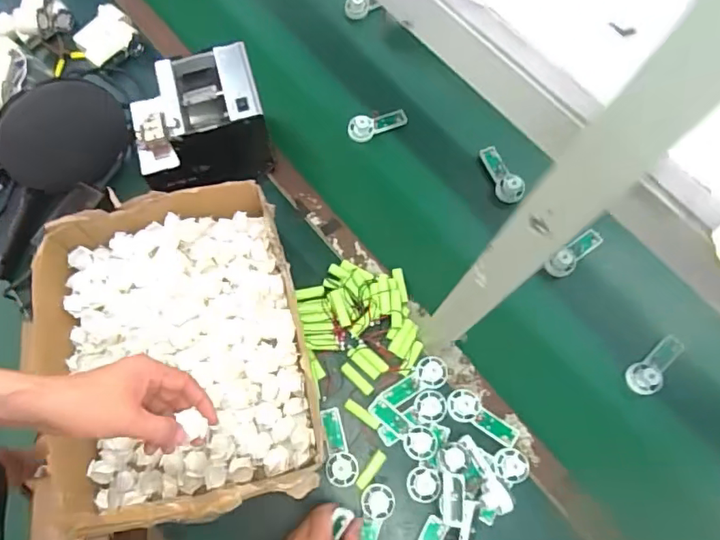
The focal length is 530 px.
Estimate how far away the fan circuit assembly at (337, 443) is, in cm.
65.2
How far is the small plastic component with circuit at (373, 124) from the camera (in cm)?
84.0
